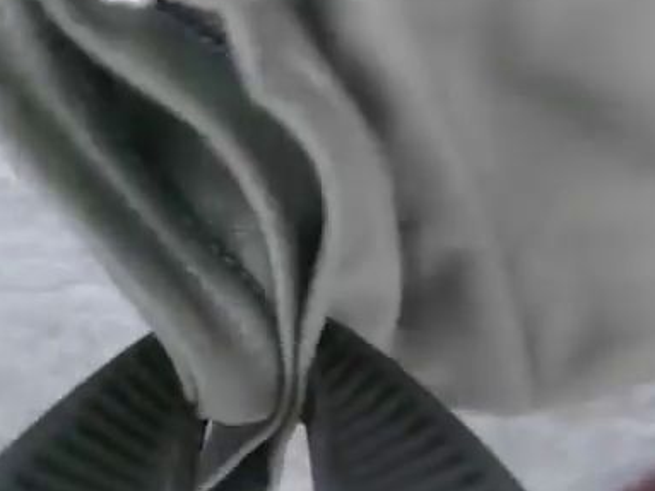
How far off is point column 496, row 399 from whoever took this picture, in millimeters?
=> ~172 millimeters
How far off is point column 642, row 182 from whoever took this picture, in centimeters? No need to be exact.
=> ~16 centimeters
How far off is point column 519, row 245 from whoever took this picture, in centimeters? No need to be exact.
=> ~16 centimeters
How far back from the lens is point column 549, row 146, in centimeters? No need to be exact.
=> ~16 centimeters
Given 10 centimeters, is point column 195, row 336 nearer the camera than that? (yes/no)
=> no
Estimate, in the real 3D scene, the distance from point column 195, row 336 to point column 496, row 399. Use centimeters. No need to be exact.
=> ~8 centimeters
